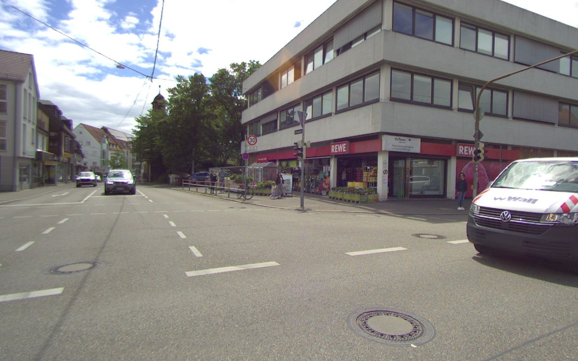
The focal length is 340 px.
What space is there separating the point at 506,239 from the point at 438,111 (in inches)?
581

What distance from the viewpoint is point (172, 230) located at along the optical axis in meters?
8.57

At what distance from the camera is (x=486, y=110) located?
71.0 ft

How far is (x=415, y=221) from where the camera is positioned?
1099 cm

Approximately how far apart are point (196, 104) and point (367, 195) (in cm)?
3215

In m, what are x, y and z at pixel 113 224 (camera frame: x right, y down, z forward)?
(-4.77, 1.14, 9.44)

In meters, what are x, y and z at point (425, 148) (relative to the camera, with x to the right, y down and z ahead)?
(7.83, -1.78, 19.19)

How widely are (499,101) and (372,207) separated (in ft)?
49.4

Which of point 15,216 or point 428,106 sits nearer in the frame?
point 15,216

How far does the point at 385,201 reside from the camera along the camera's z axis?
16978 millimetres

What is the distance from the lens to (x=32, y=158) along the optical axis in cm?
3246

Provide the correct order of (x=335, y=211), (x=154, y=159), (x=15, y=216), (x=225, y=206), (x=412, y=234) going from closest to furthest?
(x=412, y=234) < (x=15, y=216) < (x=335, y=211) < (x=225, y=206) < (x=154, y=159)

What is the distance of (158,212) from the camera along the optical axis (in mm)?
12188

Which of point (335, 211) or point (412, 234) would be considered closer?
point (412, 234)

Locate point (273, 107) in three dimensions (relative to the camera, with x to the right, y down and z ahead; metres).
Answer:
(-1.49, -6.90, 33.23)

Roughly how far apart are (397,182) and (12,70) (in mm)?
29564

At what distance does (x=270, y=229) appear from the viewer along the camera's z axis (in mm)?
8996

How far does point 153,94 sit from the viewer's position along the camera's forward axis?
63214 millimetres

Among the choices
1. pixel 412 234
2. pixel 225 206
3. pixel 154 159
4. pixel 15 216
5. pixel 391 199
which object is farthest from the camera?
pixel 154 159

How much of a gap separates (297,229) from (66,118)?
5375cm

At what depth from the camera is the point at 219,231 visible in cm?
855

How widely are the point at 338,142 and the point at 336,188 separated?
10.3 feet

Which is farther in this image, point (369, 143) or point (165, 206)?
point (369, 143)
